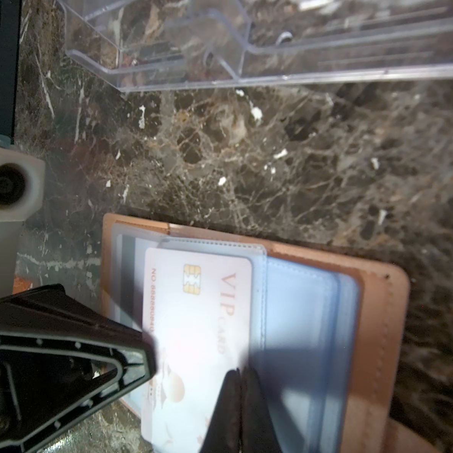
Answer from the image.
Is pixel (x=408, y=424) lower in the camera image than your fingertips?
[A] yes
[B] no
[A]
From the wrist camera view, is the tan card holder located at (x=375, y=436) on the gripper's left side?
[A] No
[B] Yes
[A]
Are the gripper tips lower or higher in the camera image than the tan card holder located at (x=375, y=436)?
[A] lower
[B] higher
[B]
